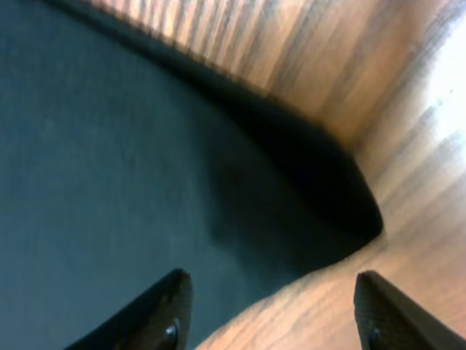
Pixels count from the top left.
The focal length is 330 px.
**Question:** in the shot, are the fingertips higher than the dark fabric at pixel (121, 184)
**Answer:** no

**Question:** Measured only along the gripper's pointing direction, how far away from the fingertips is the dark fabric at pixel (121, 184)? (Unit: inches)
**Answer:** about 1.0 inches

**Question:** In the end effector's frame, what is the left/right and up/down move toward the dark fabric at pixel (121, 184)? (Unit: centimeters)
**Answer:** 5.1 centimeters to the left, 2.0 centimeters up

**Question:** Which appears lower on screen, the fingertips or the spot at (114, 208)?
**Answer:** the fingertips

